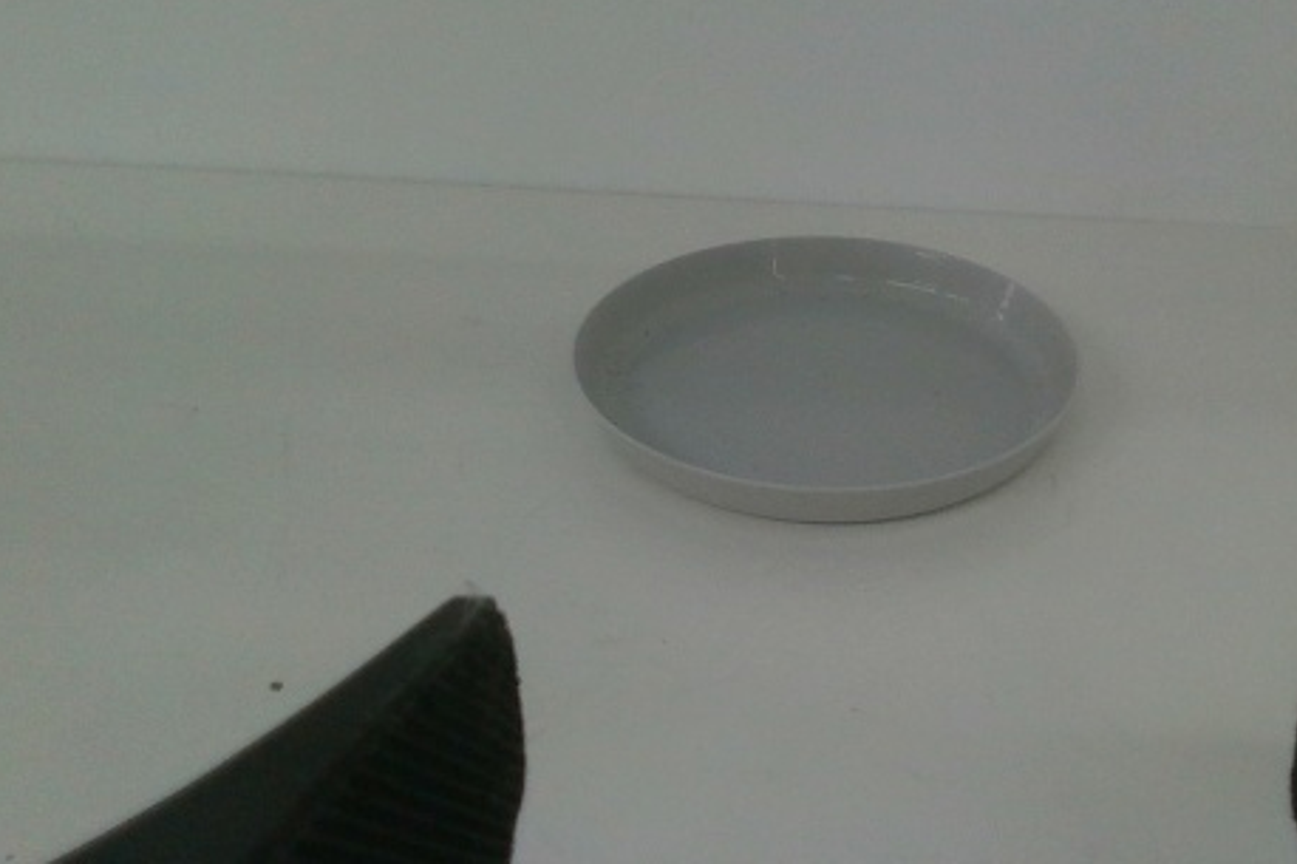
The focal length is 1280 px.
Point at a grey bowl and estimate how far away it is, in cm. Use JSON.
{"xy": [831, 369], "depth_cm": 48.4}
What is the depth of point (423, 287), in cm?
54.0
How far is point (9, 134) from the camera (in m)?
0.637
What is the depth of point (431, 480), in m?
0.418
